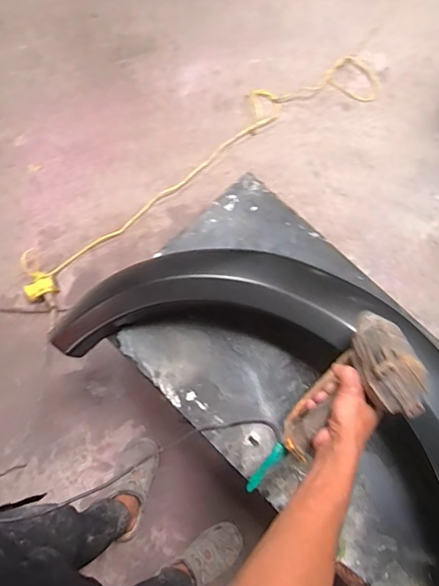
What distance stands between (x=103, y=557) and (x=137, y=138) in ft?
4.161

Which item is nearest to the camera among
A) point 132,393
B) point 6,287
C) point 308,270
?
point 308,270

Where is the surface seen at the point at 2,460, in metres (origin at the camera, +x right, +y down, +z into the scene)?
(-0.590, 0.469, 1.291)

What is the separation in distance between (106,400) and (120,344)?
433mm

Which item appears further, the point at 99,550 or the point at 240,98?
the point at 240,98

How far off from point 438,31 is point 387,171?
23.37 inches

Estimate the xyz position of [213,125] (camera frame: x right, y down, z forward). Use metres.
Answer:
(-0.008, -0.536, 1.576)

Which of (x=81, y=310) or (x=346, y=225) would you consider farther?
(x=346, y=225)

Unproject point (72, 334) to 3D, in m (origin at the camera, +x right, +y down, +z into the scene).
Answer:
(-0.294, 0.092, 0.968)

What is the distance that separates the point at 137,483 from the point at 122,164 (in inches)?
39.10

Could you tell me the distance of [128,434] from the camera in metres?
1.275

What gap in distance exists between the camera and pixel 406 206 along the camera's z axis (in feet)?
4.582

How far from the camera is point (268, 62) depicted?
1.628m

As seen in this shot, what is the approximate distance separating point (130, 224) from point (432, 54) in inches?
46.60

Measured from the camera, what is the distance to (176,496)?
1228 millimetres

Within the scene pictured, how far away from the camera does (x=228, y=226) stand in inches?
40.23

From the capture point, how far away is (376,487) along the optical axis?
2.706ft

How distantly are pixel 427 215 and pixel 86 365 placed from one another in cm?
113.1

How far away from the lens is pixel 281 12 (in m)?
1.686

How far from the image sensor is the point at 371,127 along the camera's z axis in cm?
148.8

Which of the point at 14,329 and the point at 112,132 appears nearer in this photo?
the point at 14,329

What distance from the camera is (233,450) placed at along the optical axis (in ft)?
2.829

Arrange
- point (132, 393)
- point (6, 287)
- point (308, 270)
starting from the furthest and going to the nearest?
point (6, 287) > point (132, 393) > point (308, 270)
